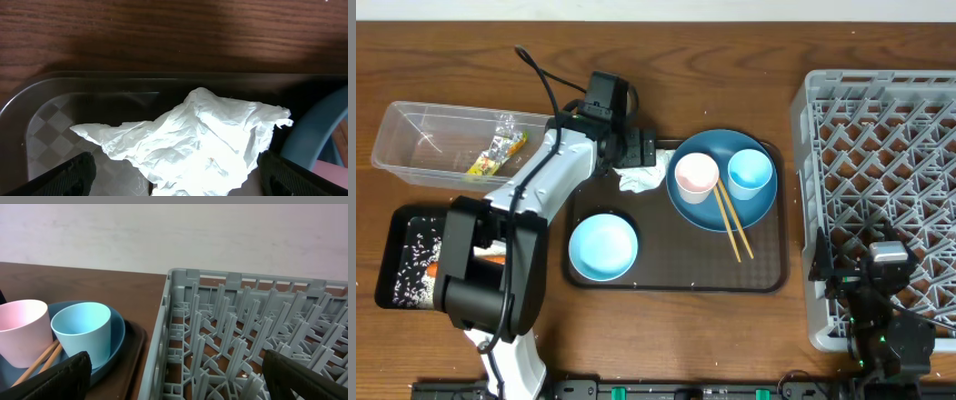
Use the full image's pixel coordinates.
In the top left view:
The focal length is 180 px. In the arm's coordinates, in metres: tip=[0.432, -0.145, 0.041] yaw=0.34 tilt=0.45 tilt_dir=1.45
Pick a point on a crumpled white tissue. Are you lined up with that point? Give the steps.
Crumpled white tissue: at (201, 142)
Spot straight below the gripper: (165, 144)
Error right in the picture ≈ 0.026 m
Error up in the picture ≈ 0.001 m
Picture right, in the arm's axes = (cos(yaw), sin(yaw)) = (cos(0.34), sin(0.34)) = (0.943, 0.333)
Picture up, in the arm's axes = (-sin(yaw), cos(yaw)) = (-0.333, 0.943)
Move = error right × picture right + error up × picture up = 0.026 × (0.943, 0.333) + 0.001 × (-0.333, 0.943) = (0.024, 0.010) m
New position = tip + move = (0.432, -0.145) + (0.024, 0.010) = (0.456, -0.135) m
Distance to move = √(0.024² + 0.010²) = 0.026 m
Lined up (within 0.02 m)? 0.026 ≥ 0.02, so no
